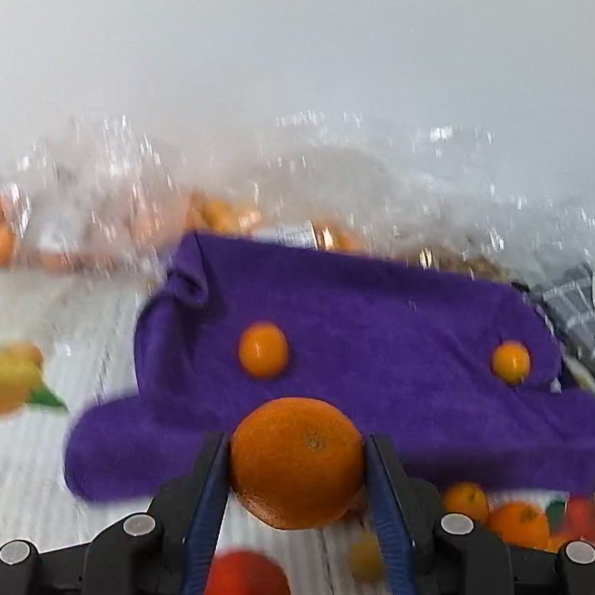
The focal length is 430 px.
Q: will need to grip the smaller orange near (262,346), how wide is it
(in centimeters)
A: 3.2 centimeters
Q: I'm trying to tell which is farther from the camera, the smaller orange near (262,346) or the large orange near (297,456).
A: the smaller orange
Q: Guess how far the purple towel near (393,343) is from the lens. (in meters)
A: 0.337 meters
